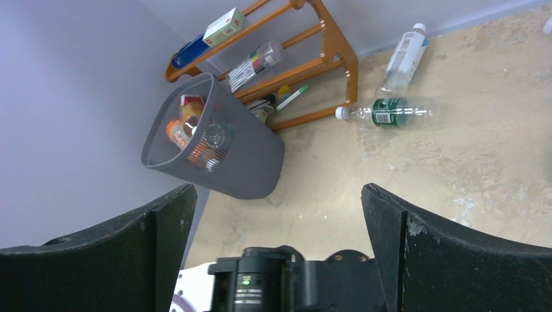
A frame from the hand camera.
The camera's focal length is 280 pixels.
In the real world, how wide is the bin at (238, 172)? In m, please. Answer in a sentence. The breadth of the bin at (238, 172) is about 0.231 m.
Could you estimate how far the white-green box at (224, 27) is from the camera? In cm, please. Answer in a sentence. Looking through the camera, the white-green box at (224, 27) is about 67.8 cm away.
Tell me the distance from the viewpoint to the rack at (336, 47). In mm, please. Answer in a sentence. The camera is separated from the rack at (336, 47) by 688 mm.
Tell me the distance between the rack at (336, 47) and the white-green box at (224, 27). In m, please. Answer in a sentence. The direct distance between the rack at (336, 47) and the white-green box at (224, 27) works out to 0.275 m.
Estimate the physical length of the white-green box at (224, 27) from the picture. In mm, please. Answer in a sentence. Judging from the image, the white-green box at (224, 27) is about 123 mm long.
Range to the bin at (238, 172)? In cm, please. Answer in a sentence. The range from the camera to the bin at (238, 172) is 69.6 cm.
